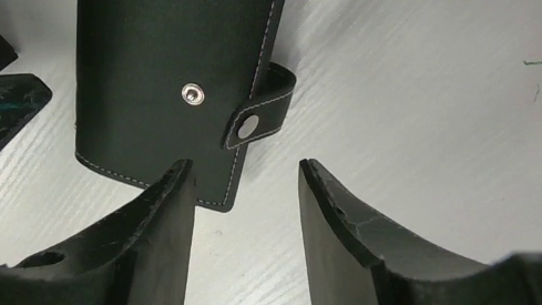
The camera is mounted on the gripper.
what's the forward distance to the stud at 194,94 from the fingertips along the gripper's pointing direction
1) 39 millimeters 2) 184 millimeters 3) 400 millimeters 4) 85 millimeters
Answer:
1
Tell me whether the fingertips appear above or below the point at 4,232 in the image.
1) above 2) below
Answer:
1
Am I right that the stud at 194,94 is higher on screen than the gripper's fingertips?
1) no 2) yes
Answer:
2
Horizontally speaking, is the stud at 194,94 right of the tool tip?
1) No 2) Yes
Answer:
1
